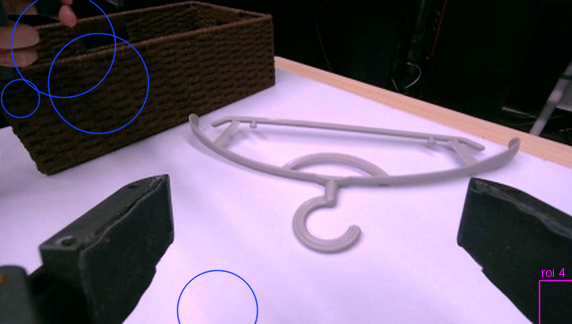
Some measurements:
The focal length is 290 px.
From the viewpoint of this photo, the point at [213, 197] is 12.6 inches away.
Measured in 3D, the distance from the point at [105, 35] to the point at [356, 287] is 24.7 inches.
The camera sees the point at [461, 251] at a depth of 9.9 inches.
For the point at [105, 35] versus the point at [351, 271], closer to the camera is the point at [351, 271].
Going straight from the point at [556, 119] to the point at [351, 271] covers 72.7 inches.
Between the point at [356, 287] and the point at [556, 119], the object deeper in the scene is the point at [556, 119].
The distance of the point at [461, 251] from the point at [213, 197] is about 9.6 inches.
